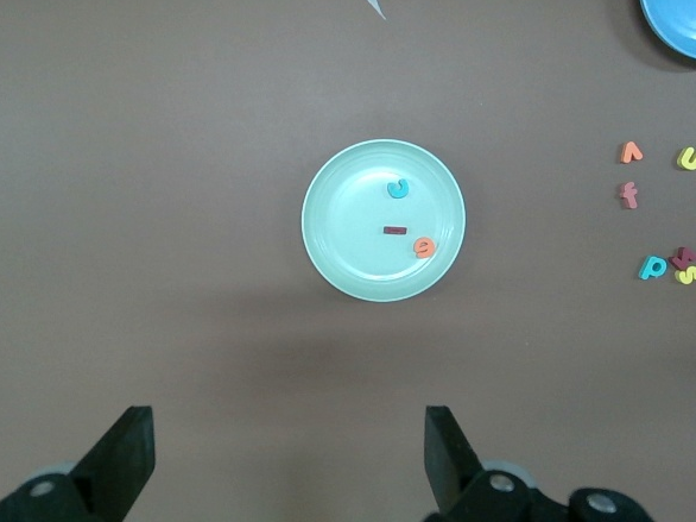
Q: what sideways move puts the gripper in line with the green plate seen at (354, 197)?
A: Roughly 2.1 in to the right.
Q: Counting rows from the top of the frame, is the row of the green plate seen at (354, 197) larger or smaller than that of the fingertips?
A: The row number is smaller for the green plate seen at (354, 197).
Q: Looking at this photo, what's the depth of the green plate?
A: Somewhere near 22.5 in.
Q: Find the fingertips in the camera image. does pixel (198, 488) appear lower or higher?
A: In the camera image, pixel (198, 488) appears lower than the fingertips.
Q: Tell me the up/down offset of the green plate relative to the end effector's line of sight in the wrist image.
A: Move 3.2 in up.
